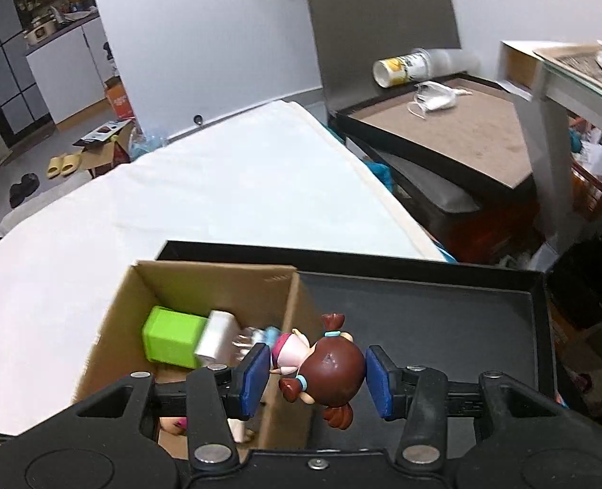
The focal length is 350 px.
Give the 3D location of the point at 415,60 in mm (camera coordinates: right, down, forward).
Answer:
(238, -396, 652)

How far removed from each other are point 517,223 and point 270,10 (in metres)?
1.275

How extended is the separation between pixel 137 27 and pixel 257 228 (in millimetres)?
1227

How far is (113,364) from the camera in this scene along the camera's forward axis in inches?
9.46

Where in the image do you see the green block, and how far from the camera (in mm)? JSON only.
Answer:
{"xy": [172, 340], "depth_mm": 267}

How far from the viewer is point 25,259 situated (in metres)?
0.479

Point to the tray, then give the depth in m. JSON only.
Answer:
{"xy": [441, 309], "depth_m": 0.303}

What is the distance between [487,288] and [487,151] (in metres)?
0.293

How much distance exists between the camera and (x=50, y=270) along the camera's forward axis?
444mm

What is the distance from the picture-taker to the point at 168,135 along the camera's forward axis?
1437 mm

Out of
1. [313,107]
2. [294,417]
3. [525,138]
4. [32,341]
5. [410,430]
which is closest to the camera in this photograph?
[410,430]

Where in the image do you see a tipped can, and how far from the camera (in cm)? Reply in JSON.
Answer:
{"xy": [398, 72], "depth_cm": 64.7}

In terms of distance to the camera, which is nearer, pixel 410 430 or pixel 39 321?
pixel 410 430

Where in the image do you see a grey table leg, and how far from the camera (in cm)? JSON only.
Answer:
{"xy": [546, 133], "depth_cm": 24.7}

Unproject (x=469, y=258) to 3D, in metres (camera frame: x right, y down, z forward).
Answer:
(0.297, 0.021, 0.576)

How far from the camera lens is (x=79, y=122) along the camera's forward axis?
211.0 cm

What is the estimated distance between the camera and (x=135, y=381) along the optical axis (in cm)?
8.2

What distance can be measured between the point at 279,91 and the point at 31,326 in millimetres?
1440

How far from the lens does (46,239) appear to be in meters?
0.501

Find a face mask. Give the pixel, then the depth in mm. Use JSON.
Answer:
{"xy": [436, 100], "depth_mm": 607}

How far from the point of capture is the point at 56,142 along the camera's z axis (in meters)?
1.979

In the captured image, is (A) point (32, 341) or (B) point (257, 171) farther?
(B) point (257, 171)
